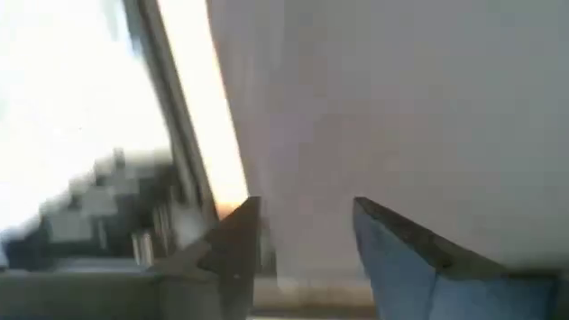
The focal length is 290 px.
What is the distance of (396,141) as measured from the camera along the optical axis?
175mm

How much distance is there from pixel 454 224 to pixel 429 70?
0.11 metres

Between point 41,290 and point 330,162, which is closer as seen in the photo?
point 41,290

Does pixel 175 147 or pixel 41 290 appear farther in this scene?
pixel 175 147

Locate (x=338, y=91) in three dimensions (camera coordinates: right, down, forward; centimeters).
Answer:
(3.0, -3.8, 16.5)

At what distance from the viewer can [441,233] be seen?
200 millimetres

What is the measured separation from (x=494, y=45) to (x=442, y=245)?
12.7 centimetres

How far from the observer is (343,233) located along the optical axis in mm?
211

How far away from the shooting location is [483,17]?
0.460 ft

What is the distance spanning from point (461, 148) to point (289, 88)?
0.349ft

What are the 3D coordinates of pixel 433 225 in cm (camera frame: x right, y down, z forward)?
(10.1, 4.5, 19.8)

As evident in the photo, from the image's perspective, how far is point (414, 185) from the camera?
186 mm

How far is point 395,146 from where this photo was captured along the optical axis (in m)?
0.18

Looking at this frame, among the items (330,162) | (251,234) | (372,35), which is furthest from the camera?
(330,162)

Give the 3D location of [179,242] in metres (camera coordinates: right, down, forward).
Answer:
(-0.085, 0.068, 0.237)

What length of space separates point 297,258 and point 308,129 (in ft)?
0.35

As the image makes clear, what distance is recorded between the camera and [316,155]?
18.5 centimetres

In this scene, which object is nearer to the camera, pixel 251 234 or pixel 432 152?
pixel 251 234

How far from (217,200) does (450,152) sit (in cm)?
15.6

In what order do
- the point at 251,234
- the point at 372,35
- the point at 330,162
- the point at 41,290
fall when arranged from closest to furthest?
1. the point at 41,290
2. the point at 251,234
3. the point at 372,35
4. the point at 330,162

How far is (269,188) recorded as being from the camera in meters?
0.20

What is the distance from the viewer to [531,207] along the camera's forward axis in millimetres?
184

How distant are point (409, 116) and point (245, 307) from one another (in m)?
0.14
